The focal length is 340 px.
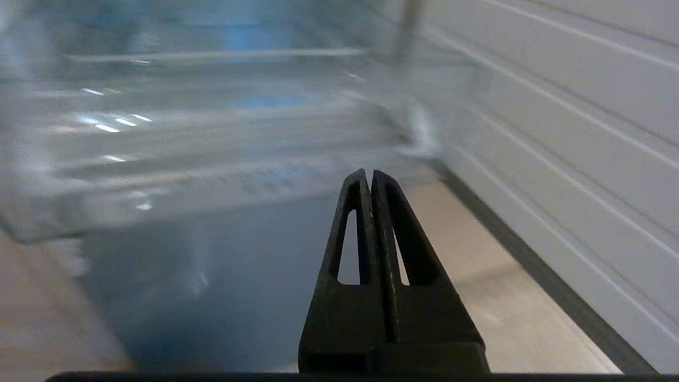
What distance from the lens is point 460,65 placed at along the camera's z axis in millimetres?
392

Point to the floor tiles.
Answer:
(477, 297)

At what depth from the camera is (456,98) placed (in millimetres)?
412
